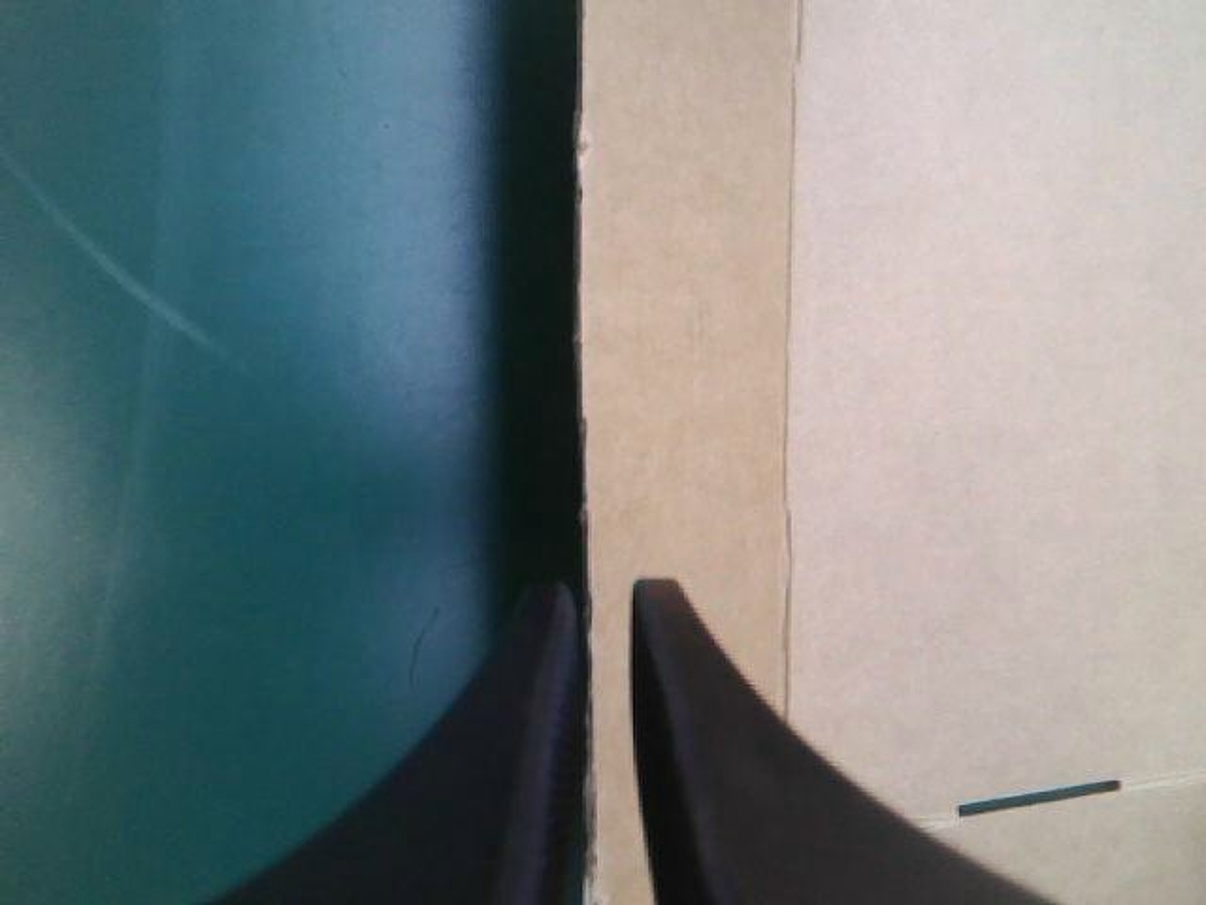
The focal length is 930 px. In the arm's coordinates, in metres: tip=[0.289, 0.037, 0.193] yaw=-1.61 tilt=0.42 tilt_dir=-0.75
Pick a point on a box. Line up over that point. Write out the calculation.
Box: pixel (943, 378)
Spot straight below the gripper: (466, 509)
Gap right in the picture: about 0.142 m
Gap up in the picture: about 0.030 m
Picture right, in the arm's axes = (cos(yaw), sin(yaw)) = (cos(-1.61), sin(-1.61)) = (-0.039, -0.999)
Picture up, in the arm's axes = (-sin(yaw), cos(yaw)) = (0.999, -0.039)
Move = gap right * picture right + gap up * picture up = 0.142 * (-0.039, -0.999) + 0.030 * (0.999, -0.039) = (0.024, -0.143) m
New position = tip + move = (0.289, 0.037) + (0.024, -0.143) = (0.313, -0.106) m
Distance to move = sqrt(0.024^2 + (-0.143)^2) = 0.145 m
Already lined up (within 0.02 m)? 0.145 >= 0.02, so no
